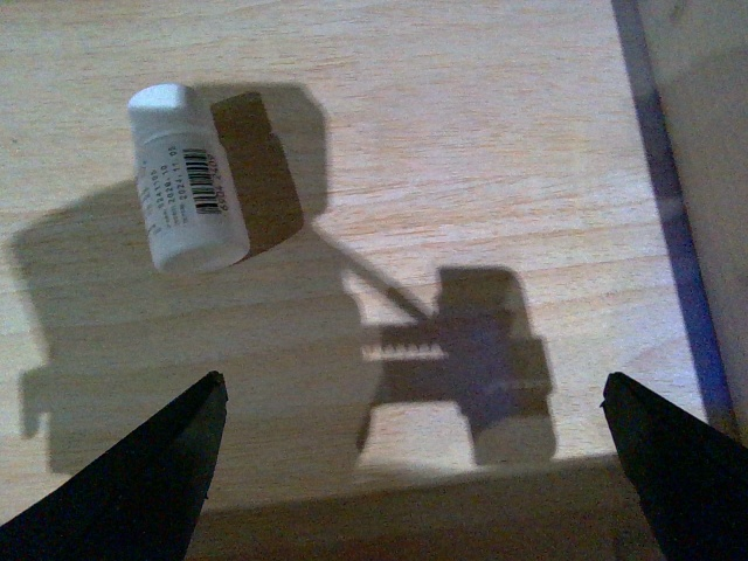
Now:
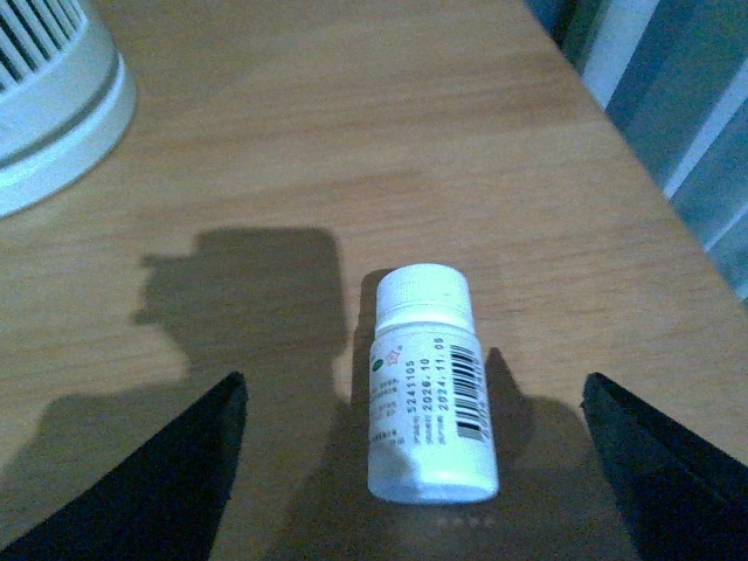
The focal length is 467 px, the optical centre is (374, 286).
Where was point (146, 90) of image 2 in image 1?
out of view
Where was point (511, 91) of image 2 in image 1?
out of view
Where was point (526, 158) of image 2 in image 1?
out of view
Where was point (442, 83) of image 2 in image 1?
out of view
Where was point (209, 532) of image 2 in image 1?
on the gripper
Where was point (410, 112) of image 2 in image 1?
out of view
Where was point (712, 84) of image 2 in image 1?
out of view
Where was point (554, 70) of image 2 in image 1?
out of view
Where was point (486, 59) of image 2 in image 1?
out of view
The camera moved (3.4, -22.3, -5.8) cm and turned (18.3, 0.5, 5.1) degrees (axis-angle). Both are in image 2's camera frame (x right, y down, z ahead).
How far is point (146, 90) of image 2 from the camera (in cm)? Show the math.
Same point in image 1: out of view, so can't triangulate
Depth by eye ~ 21.4 cm
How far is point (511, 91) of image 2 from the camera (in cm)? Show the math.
Same point in image 1: out of view, so can't triangulate
Depth by eye ~ 21.4 cm
